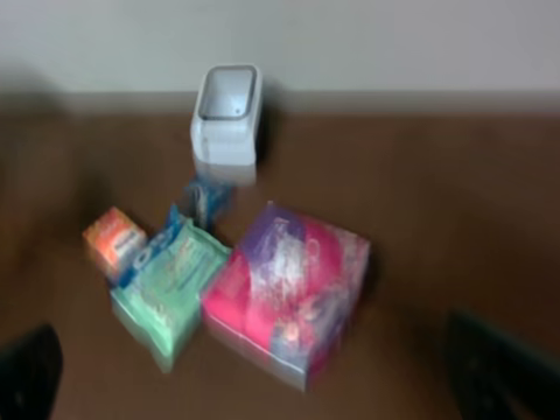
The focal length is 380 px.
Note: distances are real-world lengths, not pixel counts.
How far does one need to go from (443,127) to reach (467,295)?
0.226m

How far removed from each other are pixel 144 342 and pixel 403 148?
0.380 metres

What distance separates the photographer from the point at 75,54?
2.008 ft

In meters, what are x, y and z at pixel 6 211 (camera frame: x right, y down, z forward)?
(-0.415, 0.003, 0.532)

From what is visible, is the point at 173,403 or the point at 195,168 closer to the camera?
the point at 173,403

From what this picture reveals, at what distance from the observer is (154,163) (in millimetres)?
543

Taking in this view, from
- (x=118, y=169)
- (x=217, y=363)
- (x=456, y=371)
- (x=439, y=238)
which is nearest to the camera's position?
(x=456, y=371)

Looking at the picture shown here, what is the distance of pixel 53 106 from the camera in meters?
0.688

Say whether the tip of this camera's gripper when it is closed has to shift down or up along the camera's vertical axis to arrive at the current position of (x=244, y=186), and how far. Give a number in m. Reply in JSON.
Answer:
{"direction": "up", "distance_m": 0.066}

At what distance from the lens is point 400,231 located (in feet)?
1.379

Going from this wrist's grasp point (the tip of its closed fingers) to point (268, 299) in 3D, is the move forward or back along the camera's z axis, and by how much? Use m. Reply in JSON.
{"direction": "forward", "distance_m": 0.243}

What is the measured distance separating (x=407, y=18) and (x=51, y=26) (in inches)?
21.20

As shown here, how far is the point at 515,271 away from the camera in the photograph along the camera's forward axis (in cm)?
37.9

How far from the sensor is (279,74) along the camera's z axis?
0.558m

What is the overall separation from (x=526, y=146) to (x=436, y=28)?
17.2 cm

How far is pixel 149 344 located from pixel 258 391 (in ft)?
0.406

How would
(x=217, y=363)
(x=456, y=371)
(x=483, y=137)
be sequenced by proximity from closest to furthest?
(x=456, y=371) → (x=217, y=363) → (x=483, y=137)

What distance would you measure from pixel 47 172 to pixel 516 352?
0.658 metres

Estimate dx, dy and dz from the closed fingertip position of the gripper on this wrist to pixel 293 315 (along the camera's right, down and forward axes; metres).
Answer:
(0.021, 0.056, 0.232)

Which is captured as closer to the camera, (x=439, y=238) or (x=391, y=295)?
(x=391, y=295)

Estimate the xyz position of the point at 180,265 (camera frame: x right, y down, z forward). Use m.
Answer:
(-0.106, 0.059, 0.392)

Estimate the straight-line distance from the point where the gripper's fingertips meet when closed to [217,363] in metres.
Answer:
0.294

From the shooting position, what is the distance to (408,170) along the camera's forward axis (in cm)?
46.8

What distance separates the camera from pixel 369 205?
1.461 feet

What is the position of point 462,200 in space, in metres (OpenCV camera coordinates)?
(0.198, -0.011, 0.434)

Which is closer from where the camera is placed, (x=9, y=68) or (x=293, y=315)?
(x=293, y=315)

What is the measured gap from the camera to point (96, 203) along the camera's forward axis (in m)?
0.513
